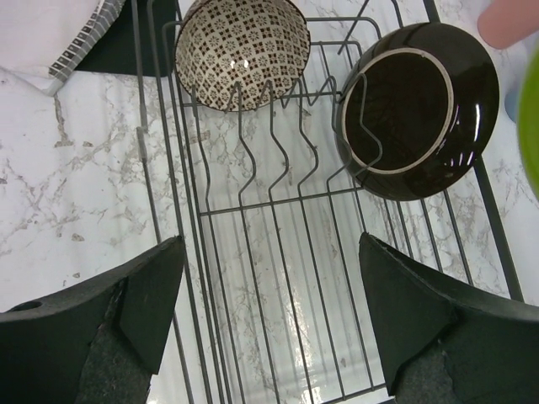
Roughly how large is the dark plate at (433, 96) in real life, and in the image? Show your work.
Actual size ~ 15.1 cm
Edge pixels: (383, 196), (451, 26)
Size in pixels = sqrt((451 - 383)**2 + (196 - 26)**2) = 183 px
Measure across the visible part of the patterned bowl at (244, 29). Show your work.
Actual size ~ 11.3 cm
Edge pixels: (175, 55), (308, 55)
Size in pixels = 308 - 175 = 133 px
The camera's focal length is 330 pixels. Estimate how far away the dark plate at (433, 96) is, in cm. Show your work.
Distance = focal length * actual size / size in pixels = 330 * 15.1 / 183 = 27.2 cm
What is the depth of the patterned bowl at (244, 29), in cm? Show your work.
Distance = focal length * actual size / size in pixels = 330 * 11.3 / 133 = 28.0 cm
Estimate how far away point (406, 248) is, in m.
0.365
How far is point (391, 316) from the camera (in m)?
0.109
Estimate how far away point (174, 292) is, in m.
0.136
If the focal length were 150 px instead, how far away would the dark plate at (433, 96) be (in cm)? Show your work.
Distance = focal length * actual size / size in pixels = 150 * 15.1 / 183 = 12.4 cm
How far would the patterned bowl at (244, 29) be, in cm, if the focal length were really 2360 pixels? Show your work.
Distance = focal length * actual size / size in pixels = 2360 * 11.3 / 133 = 200.5 cm
